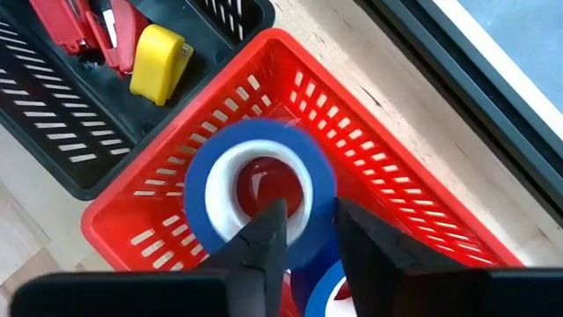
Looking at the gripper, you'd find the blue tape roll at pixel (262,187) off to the left in this shot.
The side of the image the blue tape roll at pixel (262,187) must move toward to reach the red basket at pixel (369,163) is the right.
